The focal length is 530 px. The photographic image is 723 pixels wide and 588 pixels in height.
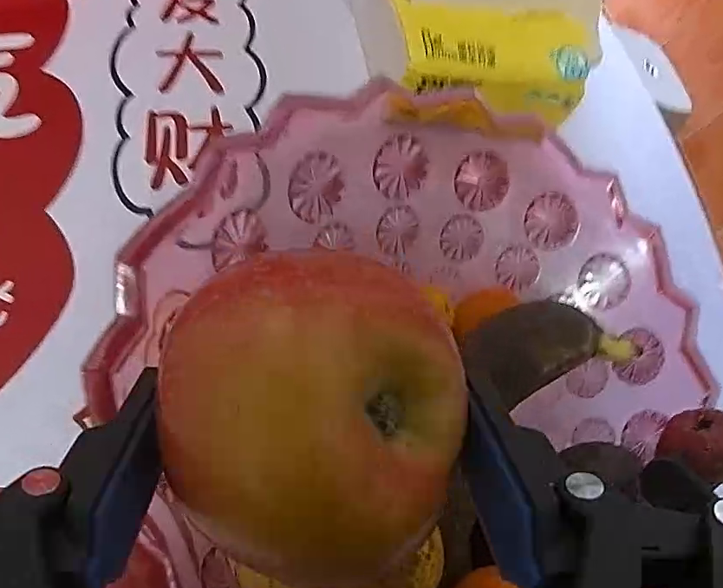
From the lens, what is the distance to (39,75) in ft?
0.767

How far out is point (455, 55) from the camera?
26.7cm

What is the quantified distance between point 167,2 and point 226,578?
12.23 inches

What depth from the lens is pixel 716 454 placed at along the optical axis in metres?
0.143

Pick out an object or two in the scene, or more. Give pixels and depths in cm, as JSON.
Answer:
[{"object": "red-yellow apple", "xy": [309, 402], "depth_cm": 7.7}, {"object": "pink fruit plate", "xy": [483, 186], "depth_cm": 25.1}]

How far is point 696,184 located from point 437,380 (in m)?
1.892

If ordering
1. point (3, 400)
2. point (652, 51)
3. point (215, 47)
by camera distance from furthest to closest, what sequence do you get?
point (652, 51)
point (215, 47)
point (3, 400)

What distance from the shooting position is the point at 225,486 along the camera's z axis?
77mm

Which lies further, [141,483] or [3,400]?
[3,400]

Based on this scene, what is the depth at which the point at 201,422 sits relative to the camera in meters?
0.079

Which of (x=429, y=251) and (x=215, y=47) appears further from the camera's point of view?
(x=215, y=47)

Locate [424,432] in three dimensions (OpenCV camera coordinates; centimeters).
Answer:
(1.1, 2.4, 9.0)

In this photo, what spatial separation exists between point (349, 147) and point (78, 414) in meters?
0.159

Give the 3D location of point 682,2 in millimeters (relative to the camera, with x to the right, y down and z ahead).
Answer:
(1175, -979, 1427)

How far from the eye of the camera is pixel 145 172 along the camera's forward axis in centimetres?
23.9

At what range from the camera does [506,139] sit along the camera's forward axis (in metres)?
0.243

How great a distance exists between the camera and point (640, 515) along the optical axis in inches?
2.90

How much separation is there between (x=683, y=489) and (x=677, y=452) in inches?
0.55
